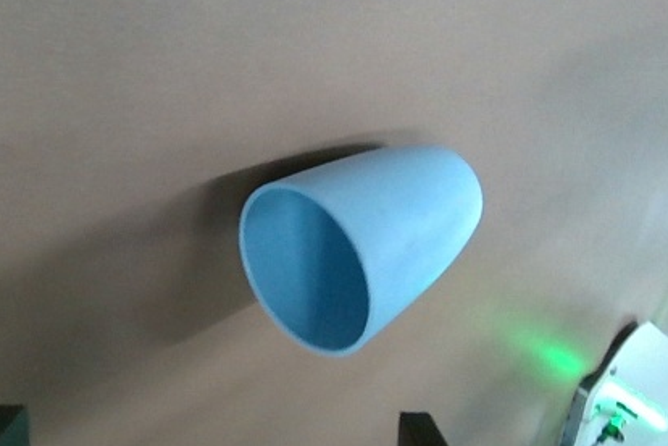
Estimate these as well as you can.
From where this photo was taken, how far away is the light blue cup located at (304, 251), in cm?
The estimated depth of the light blue cup located at (304, 251) from the camera is 29.9 centimeters.

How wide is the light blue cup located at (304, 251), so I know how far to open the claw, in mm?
The breadth of the light blue cup located at (304, 251) is about 69 millimeters.

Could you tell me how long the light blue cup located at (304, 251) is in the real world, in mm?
At full length, the light blue cup located at (304, 251) measures close to 114 millimeters.

